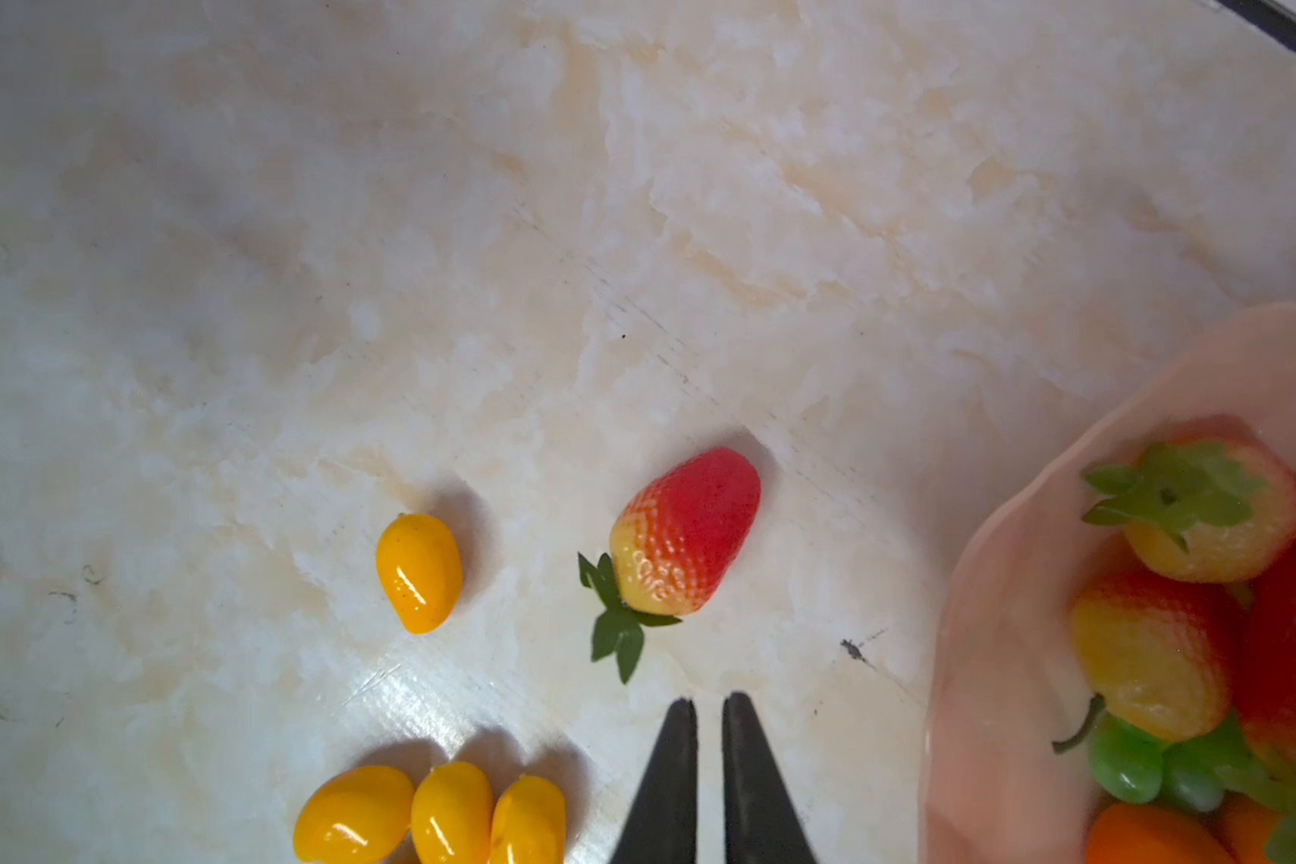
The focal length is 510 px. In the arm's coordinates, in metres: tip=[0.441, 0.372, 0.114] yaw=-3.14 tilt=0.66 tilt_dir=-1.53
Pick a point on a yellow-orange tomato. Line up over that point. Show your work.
Yellow-orange tomato: at (417, 557)
Spot straight below the gripper: (721, 641)
Offset right in the picture ≈ -0.105 m
Offset up in the picture ≈ 0.027 m
Picture right, in the arm's axes = (cos(yaw), sin(yaw)) = (cos(-3.14), sin(-3.14)) = (-1.000, -0.002)
Picture up, in the arm's axes = (-sin(yaw), cos(yaw)) = (0.002, -1.000)
Move = offset right × picture right + offset up × picture up = -0.105 × (-1.000, -0.002) + 0.027 × (0.002, -1.000) = (0.105, -0.027) m
Target = tip + move = (0.441, 0.372) + (0.105, -0.027) = (0.546, 0.345) m
Distance to move = √(0.105² + (-0.027)²) = 0.108 m
Lined up already (within 0.02 m)? 0.108 ≥ 0.02, so no
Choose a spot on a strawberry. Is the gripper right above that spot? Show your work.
Strawberry: at (1210, 510)
Spot straight below the gripper: (721, 641)
Offset right in the picture ≈ 0.128 m
Offset up in the picture ≈ 0.042 m
Picture right, in the arm's axes = (cos(yaw), sin(yaw)) = (cos(-3.14), sin(-3.14)) = (-1.000, -0.002)
Picture up, in the arm's axes = (-sin(yaw), cos(yaw)) = (0.002, -1.000)
Move = offset right × picture right + offset up × picture up = 0.128 × (-1.000, -0.002) + 0.042 × (0.002, -1.000) = (-0.128, -0.042) m
Target = tip + move = (0.441, 0.372) + (-0.128, -0.042) = (0.313, 0.330) m
Distance to move = √((-0.128)² + (-0.042)²) = 0.135 m
Lined up (within 0.02 m)? 0.135 ≥ 0.02, so no
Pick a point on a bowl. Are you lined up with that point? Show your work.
Bowl: at (1266, 374)
Spot straight below the gripper: (721, 641)
Offset right in the picture ≈ 0.153 m
Offset up in the picture ≈ 0.077 m
Picture right, in the arm's axes = (cos(yaw), sin(yaw)) = (cos(-3.14), sin(-3.14)) = (-1.000, -0.002)
Picture up, in the arm's axes = (-sin(yaw), cos(yaw)) = (0.002, -1.000)
Move = offset right × picture right + offset up × picture up = 0.153 × (-1.000, -0.002) + 0.077 × (0.002, -1.000) = (-0.153, -0.077) m
Target = tip + move = (0.441, 0.372) + (-0.153, -0.077) = (0.288, 0.295) m
Distance to move = √((-0.153)² + (-0.077)²) = 0.171 m
Lined up (within 0.02 m)? 0.171 ≥ 0.02, so no
